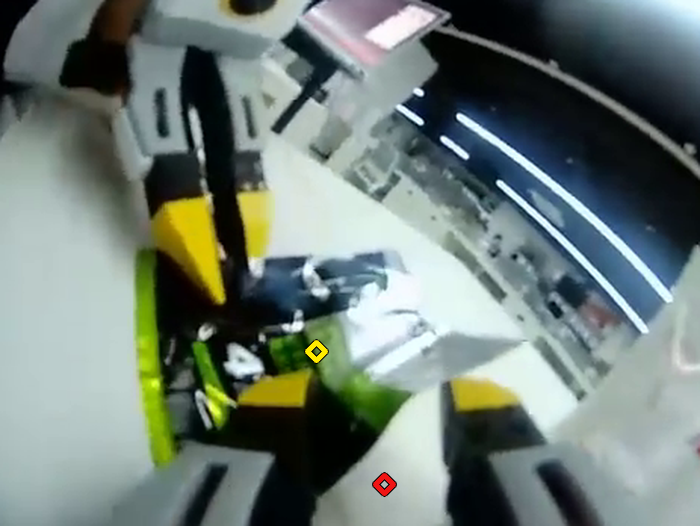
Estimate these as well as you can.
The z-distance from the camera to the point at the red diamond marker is 4.8 inches.
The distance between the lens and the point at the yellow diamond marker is 5.3 inches.
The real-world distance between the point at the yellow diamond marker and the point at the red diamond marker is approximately 2.9 inches.
